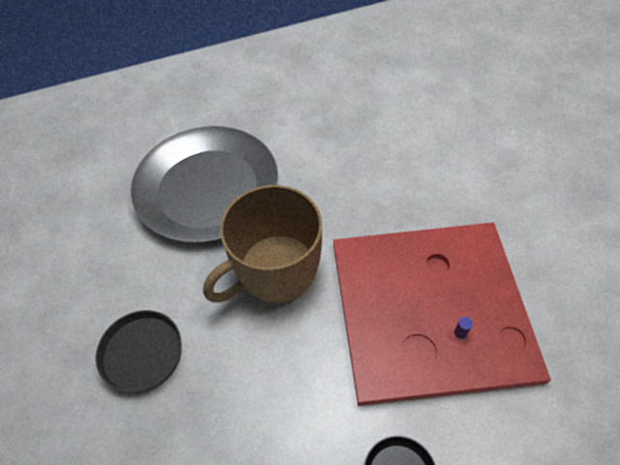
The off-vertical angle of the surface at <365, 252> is 90 degrees.
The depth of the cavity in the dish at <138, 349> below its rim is 0.011 metres.
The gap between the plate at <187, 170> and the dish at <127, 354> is 0.082 metres.
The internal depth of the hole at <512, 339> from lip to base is 0.004 metres.
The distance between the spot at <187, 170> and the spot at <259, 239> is 0.140 metres.
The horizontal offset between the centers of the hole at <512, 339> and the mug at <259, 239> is 0.245 metres.
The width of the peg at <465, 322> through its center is 0.013 metres.
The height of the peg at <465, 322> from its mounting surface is 0.023 metres.
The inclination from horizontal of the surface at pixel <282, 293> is 83 degrees.
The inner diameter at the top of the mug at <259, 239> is 0.092 metres.
